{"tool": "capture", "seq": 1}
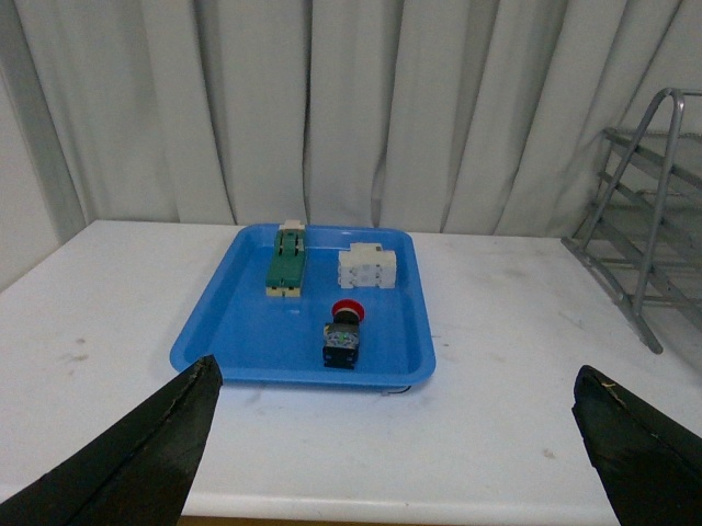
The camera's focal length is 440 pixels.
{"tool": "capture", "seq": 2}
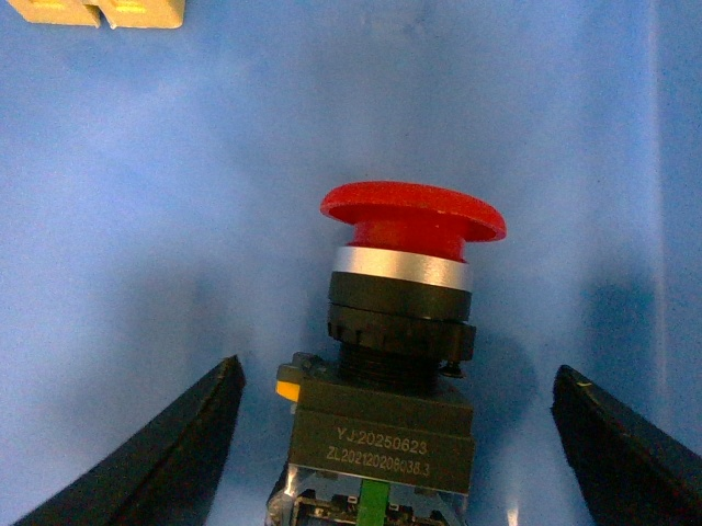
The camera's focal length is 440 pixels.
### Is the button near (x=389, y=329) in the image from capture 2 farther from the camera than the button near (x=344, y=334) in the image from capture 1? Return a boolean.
False

